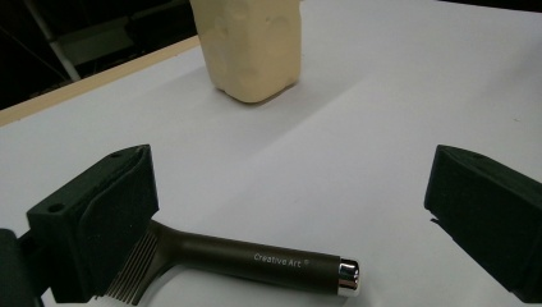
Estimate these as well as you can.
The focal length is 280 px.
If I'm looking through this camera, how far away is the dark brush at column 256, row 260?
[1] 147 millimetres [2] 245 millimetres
1
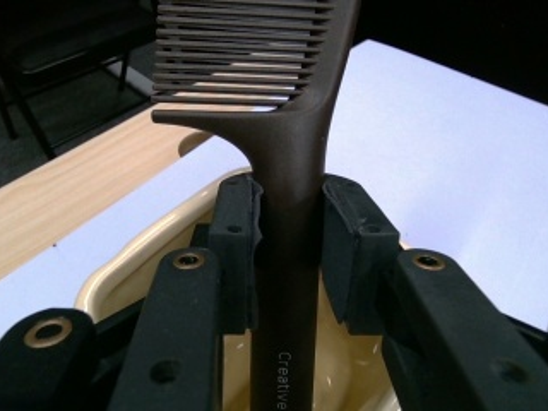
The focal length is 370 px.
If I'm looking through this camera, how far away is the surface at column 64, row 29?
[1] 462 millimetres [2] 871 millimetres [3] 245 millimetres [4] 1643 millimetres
2
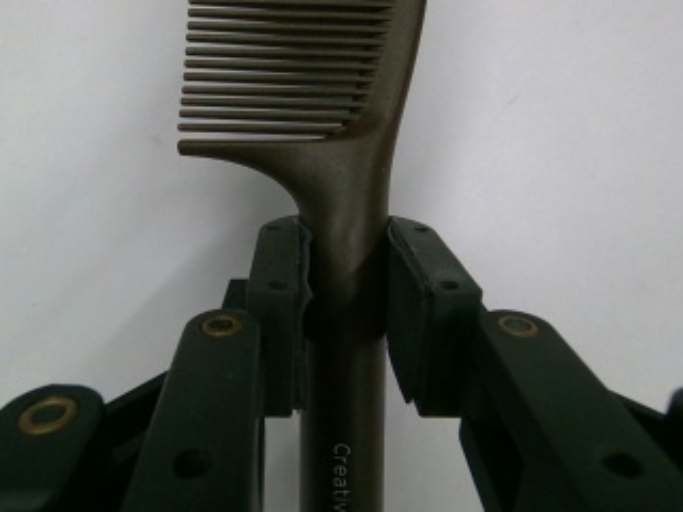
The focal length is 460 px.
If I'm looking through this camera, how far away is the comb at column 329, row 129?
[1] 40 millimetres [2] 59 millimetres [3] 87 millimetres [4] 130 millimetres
3
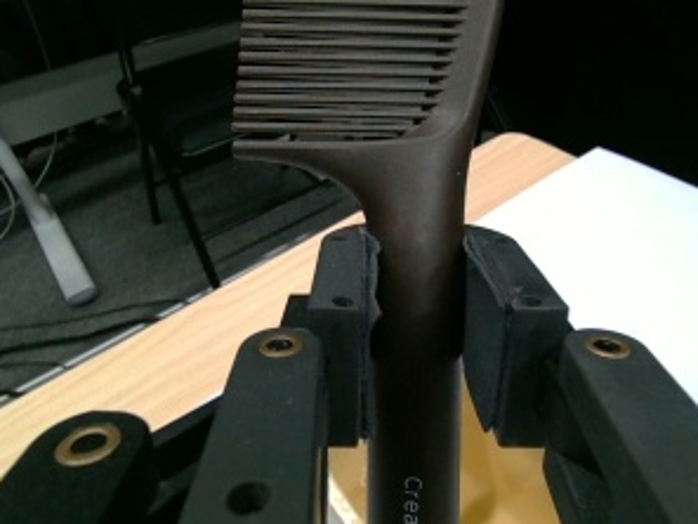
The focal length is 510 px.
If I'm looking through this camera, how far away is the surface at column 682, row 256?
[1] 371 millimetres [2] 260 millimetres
1
